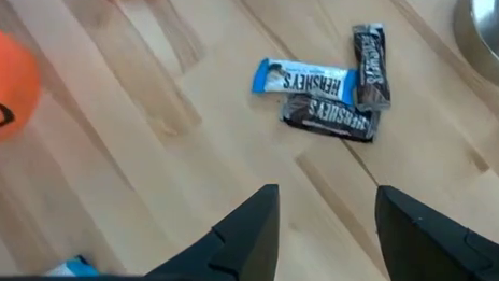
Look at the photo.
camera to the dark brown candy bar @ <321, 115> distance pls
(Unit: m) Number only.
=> 0.304
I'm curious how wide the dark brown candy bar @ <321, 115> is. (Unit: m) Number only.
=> 0.028
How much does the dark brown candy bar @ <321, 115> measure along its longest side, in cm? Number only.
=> 8.3
